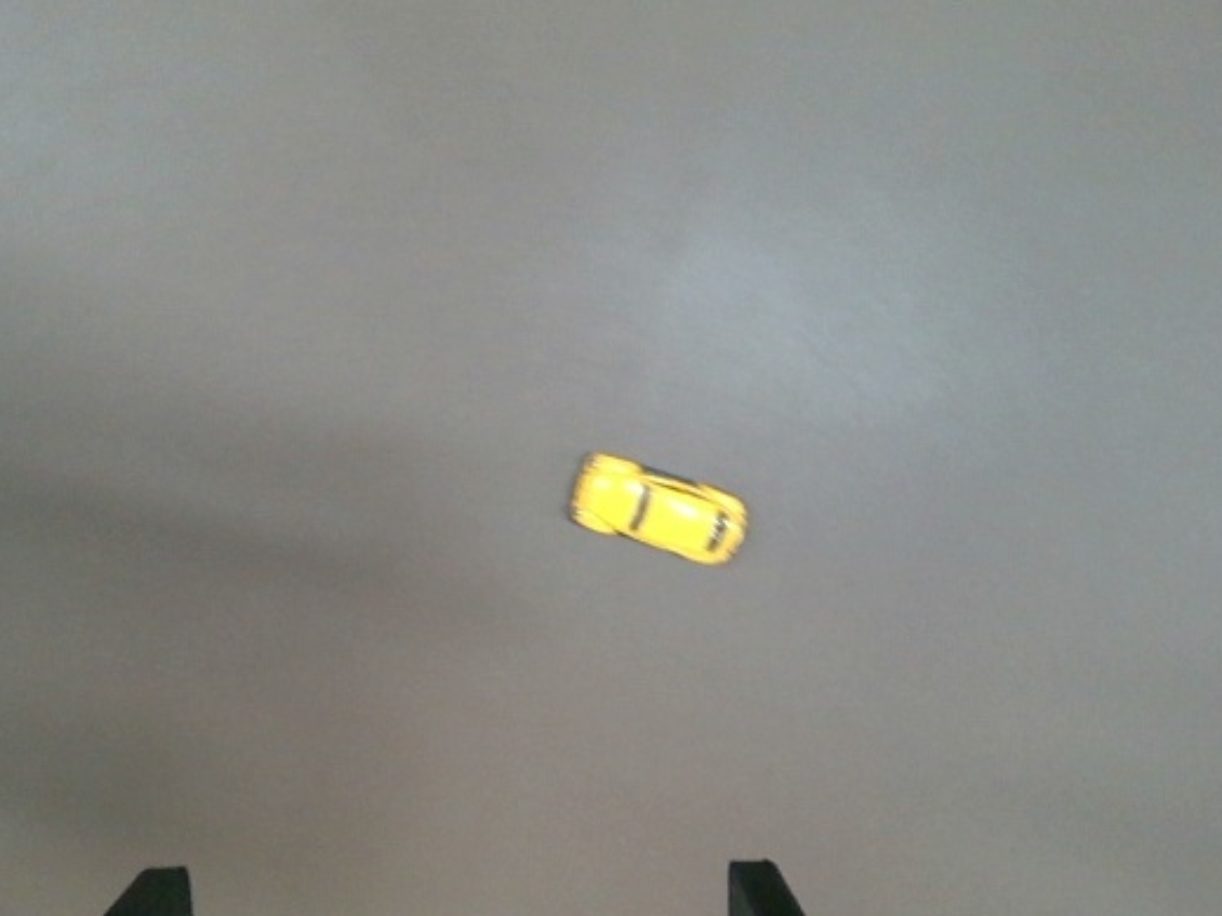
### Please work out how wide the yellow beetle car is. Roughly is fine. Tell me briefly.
Around 4 centimeters, I'd say.

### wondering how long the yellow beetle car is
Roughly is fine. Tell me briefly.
11 centimeters, roughly.

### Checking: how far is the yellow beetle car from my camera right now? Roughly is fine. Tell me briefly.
Close to 56 centimeters.

